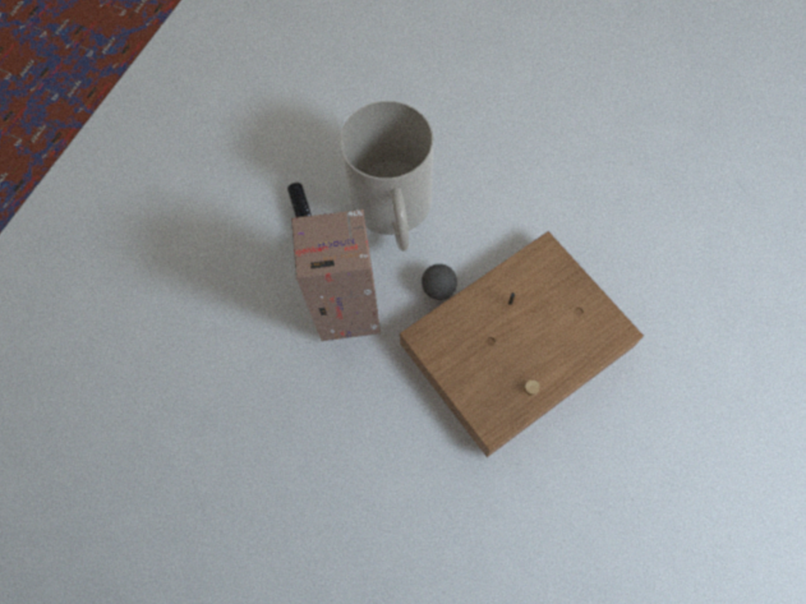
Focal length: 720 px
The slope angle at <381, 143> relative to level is 90°.
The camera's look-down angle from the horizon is 68°.
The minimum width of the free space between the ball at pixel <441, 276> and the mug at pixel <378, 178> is 0.025m.
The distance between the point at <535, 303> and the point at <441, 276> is 0.086m.
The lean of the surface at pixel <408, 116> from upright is 0°.
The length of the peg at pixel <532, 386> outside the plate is 0.008m.
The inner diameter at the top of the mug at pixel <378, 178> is 0.078m.
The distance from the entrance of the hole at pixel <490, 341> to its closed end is 0.004m.
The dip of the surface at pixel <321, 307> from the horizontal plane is 90°.
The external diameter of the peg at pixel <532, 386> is 0.011m.
